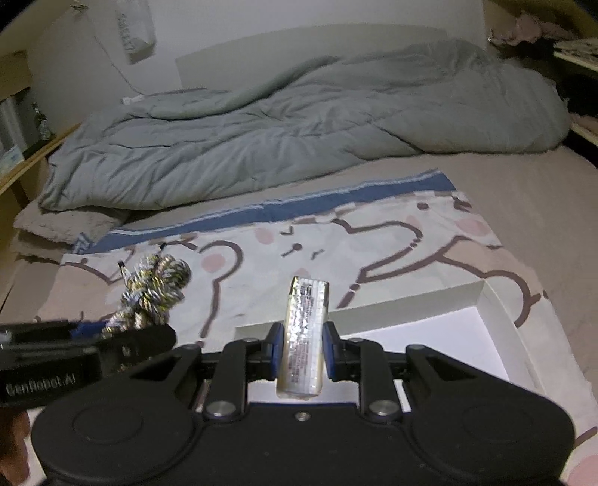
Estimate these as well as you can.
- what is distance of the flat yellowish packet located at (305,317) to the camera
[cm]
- Close to 14.0 centimetres.
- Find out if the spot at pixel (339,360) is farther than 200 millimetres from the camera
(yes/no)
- No.
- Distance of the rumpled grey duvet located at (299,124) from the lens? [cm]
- It's roughly 67.7 centimetres from the lens.
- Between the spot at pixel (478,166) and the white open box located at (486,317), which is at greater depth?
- I'd go with the spot at pixel (478,166).
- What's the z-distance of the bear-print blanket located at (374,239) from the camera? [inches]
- 17.6 inches from the camera.
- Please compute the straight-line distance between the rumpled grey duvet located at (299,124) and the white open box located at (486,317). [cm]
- My estimate is 62.7 centimetres.
